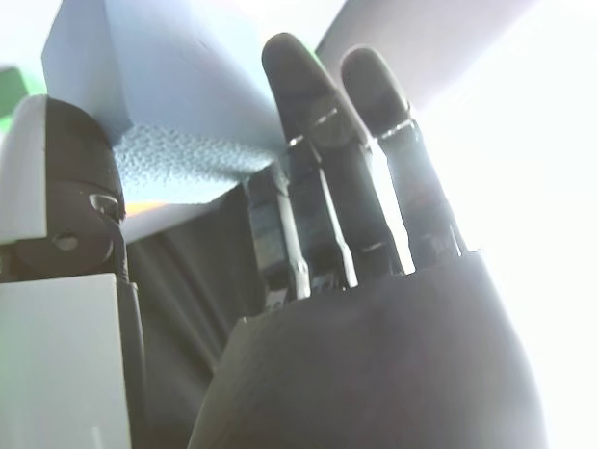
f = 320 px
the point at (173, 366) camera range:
82.9 cm.
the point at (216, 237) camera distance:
95.7 cm.
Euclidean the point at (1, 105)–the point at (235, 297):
75.3 cm.
